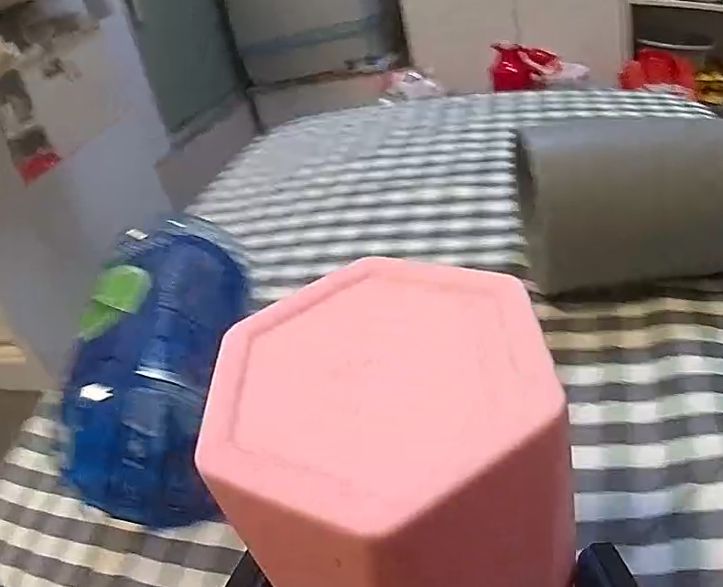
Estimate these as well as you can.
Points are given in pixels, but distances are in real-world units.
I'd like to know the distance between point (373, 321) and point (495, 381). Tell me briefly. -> It's about 23 mm.
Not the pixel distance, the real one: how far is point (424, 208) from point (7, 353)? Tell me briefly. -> roughly 1265 mm
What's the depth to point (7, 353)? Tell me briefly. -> That's 1186 mm.
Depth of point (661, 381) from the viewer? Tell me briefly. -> I'd estimate 175 mm.
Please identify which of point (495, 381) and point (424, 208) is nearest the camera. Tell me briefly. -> point (495, 381)
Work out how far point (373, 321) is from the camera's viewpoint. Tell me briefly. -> Maybe 90 mm.
